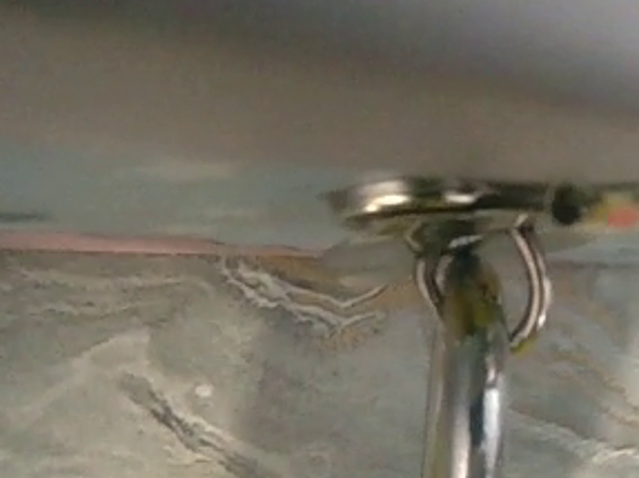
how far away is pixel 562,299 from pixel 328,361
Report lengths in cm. ~4.5 centimeters
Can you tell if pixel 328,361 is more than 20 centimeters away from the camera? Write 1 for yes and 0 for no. 0
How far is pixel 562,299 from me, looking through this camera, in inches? ~5.3 inches
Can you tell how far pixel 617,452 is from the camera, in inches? ~5.5 inches
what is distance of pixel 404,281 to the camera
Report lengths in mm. ~115 millimeters
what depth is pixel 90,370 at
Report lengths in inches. ~3.6 inches
